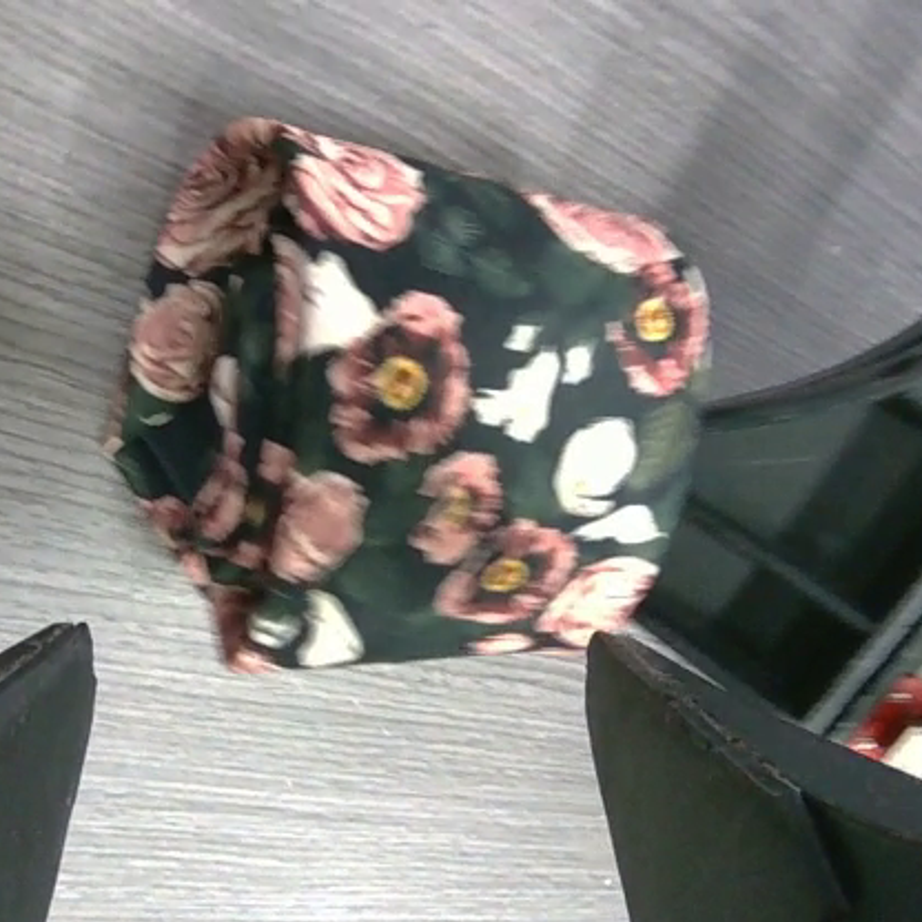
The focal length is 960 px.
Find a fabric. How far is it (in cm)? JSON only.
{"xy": [402, 442], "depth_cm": 13.6}
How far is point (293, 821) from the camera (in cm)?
23.4
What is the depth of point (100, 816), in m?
0.209
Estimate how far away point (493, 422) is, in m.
0.141
